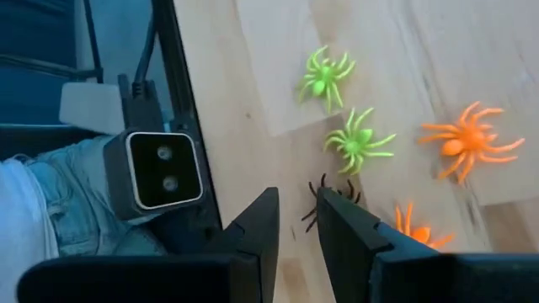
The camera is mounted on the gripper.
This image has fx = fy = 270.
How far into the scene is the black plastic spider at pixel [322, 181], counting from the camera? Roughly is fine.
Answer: 6 inches.
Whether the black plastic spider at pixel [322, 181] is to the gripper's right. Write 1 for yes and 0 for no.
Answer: 1
